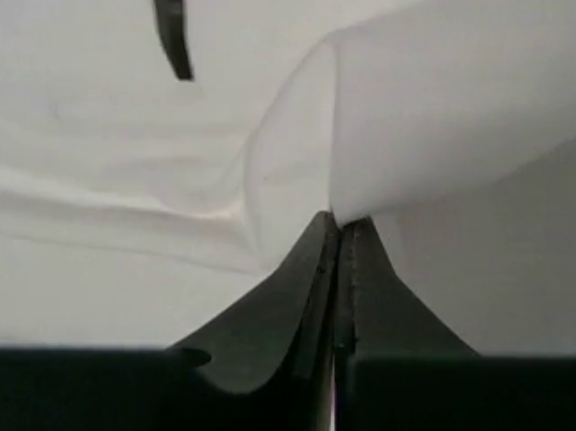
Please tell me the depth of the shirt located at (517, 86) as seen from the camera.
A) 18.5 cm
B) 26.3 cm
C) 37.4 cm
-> A
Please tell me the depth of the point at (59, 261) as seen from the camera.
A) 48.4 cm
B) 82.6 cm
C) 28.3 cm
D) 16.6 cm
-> C
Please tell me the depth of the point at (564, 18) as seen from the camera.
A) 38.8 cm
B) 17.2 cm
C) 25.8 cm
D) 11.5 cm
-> B
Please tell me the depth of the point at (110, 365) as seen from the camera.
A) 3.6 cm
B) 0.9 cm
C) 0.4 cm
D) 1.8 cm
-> A
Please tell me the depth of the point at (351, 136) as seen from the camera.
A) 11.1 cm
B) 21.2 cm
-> B
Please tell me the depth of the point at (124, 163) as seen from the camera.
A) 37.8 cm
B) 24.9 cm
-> B
